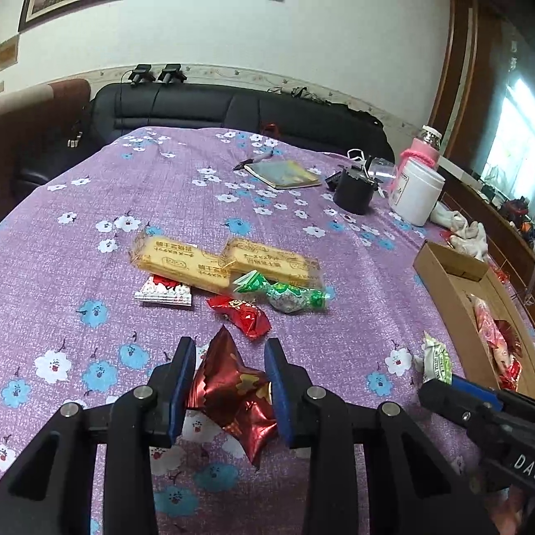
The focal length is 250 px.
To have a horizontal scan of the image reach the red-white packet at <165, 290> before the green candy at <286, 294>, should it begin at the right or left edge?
left
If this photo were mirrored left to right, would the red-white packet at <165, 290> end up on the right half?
yes
